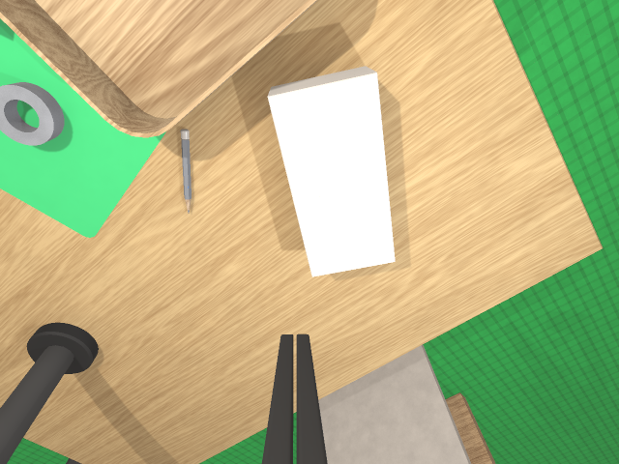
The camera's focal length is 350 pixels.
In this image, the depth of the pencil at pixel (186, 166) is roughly 40 centimetres.
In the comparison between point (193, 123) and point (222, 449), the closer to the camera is point (193, 123).
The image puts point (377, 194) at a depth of 36 centimetres.
